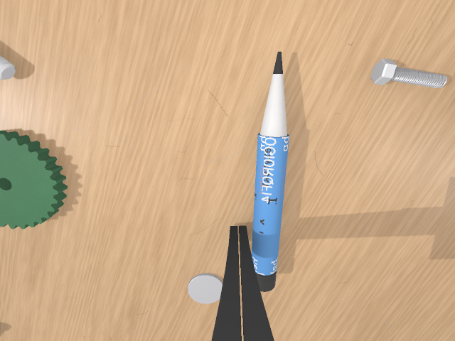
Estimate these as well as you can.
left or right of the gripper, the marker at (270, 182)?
right

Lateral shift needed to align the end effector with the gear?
left: 10.6 centimetres

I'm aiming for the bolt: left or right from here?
right

